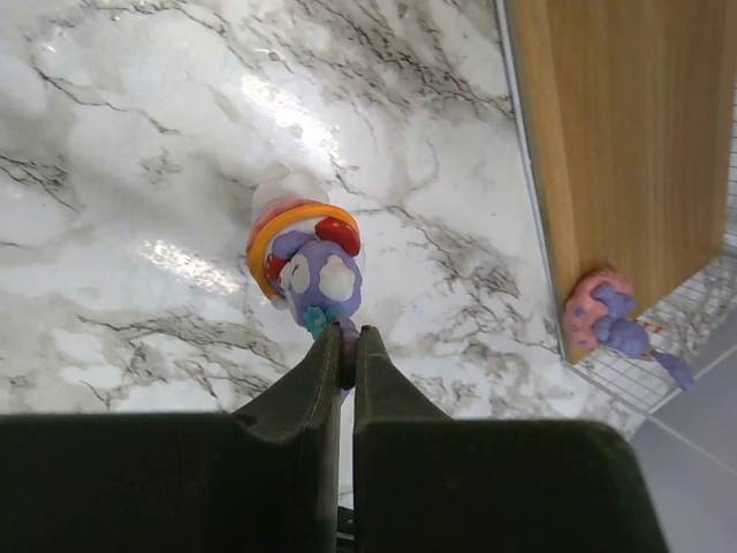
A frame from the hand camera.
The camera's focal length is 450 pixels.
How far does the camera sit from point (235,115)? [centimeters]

Estimated at 20.9 centimeters.

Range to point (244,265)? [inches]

9.4 inches, roughly.

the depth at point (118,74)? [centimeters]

It's 18.5 centimeters away.

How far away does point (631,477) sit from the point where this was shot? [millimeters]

It's roughly 31 millimeters from the lens.

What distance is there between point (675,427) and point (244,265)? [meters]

About 0.525 meters.

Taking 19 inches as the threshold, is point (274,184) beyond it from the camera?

No

